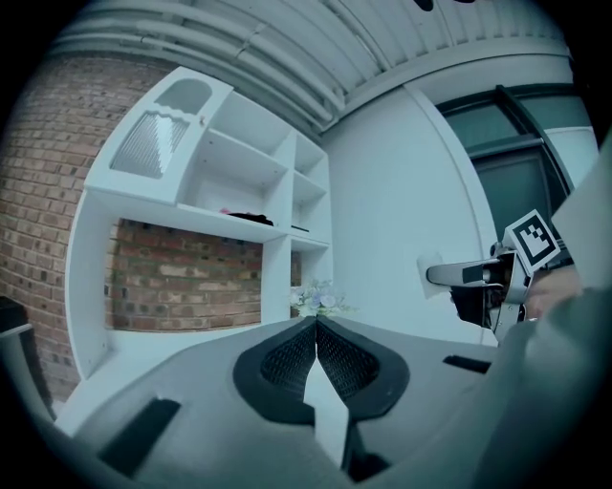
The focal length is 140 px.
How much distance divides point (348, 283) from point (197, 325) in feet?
2.998

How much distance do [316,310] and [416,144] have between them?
117.9 cm

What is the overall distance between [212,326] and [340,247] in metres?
0.936

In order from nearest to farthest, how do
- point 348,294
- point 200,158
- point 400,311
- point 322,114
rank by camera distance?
point 200,158
point 400,311
point 348,294
point 322,114

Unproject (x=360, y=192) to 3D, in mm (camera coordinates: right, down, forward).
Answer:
(381, -396, 1012)

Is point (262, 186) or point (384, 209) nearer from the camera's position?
point (262, 186)

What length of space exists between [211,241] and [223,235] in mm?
95

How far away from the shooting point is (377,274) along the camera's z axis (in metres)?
0.844

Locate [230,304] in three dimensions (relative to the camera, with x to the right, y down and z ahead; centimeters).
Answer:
(-38.9, 29.1, 63.2)

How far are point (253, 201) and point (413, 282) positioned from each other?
0.984 metres

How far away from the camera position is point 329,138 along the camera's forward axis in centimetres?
136.1

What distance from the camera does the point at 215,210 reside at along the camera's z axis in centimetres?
59.3

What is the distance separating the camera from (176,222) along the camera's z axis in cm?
40.1

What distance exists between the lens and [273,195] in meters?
0.696

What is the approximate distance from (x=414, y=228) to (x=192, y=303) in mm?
1194

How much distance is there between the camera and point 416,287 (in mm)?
671

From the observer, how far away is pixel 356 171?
1.066 meters

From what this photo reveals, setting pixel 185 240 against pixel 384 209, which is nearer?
pixel 185 240

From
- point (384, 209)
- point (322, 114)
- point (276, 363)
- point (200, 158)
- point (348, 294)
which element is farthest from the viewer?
point (322, 114)

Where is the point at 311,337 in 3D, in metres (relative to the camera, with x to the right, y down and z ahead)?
(0.001, 0.068, 0.095)

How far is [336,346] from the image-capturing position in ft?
0.262

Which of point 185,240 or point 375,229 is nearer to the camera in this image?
point 185,240

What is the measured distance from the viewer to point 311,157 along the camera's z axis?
905 millimetres
